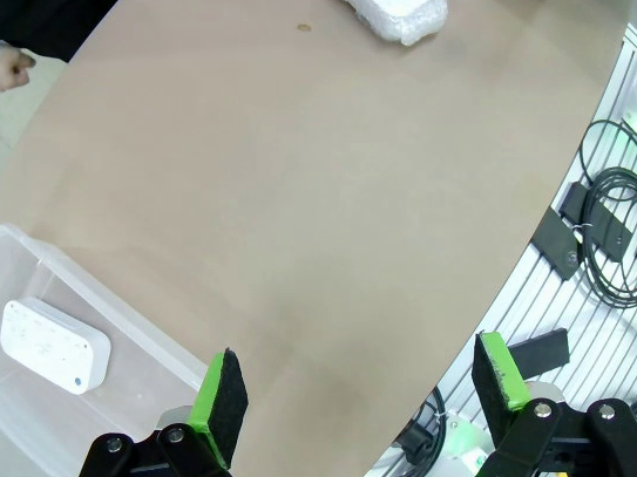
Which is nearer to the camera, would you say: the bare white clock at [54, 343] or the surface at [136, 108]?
The bare white clock at [54, 343] is closer to the camera.
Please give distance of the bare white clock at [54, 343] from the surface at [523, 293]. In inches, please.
Around 25.3 inches, point to point.
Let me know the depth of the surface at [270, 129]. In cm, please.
It's about 45.5 centimeters away.
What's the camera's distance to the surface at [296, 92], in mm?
I'd say 456 millimeters.
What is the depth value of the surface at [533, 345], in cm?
58.3 centimeters or so.
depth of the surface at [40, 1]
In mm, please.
Depth: 460 millimeters.
